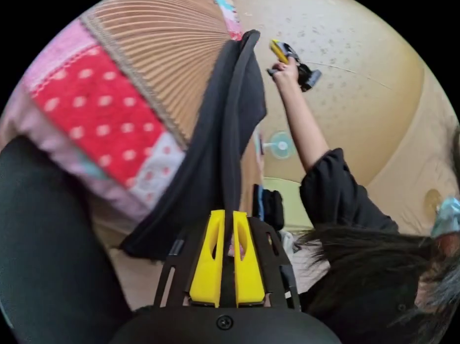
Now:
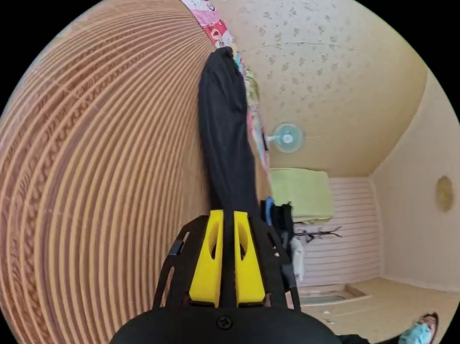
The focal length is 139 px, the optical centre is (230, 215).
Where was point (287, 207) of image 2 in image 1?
[279, 196]
